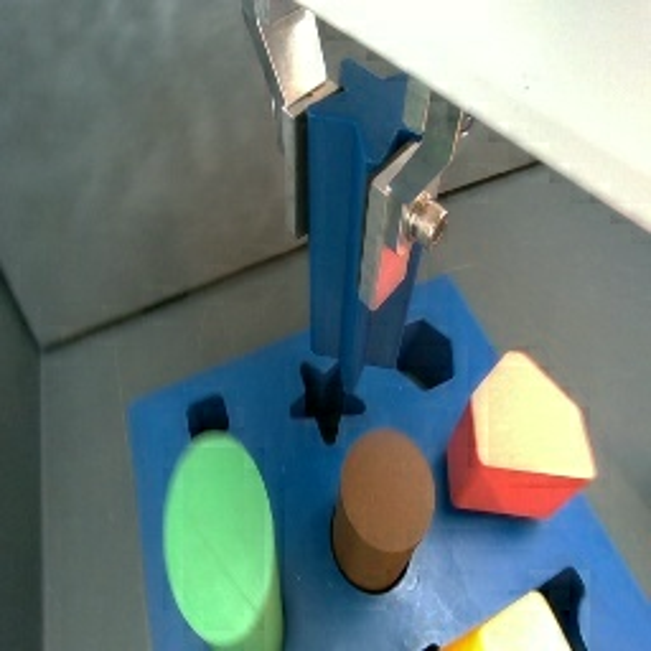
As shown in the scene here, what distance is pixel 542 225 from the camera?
0.41 meters

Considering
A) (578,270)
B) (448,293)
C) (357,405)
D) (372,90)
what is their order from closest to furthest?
(372,90) < (357,405) < (448,293) < (578,270)

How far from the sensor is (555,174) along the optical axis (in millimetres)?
447

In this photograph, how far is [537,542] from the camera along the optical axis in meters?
0.21

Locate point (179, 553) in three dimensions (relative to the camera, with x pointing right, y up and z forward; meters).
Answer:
(-0.037, -0.045, 0.106)

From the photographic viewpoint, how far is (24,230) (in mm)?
294

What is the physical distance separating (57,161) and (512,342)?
375 mm

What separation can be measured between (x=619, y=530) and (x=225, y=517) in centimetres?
28.1

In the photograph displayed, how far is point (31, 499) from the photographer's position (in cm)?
25.2

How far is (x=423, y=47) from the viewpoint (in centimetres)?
7.6

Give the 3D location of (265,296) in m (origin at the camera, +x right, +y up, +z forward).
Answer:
(-0.045, 0.021, 0.348)

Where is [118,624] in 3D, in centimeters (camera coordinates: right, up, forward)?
(-11.5, -12.8, 22.7)

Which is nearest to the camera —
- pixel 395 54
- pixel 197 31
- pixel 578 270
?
pixel 395 54

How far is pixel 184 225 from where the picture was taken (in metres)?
0.33

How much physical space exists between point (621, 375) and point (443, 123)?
316mm

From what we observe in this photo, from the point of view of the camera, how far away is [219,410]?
252mm

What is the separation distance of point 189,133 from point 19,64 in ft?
0.38

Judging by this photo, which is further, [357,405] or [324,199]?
[357,405]

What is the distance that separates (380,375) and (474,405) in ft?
0.24

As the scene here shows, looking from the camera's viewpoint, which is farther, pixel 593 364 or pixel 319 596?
pixel 593 364

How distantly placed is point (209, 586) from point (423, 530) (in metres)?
0.09

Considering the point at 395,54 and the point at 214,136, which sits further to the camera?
the point at 214,136

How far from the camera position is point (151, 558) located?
19.8cm
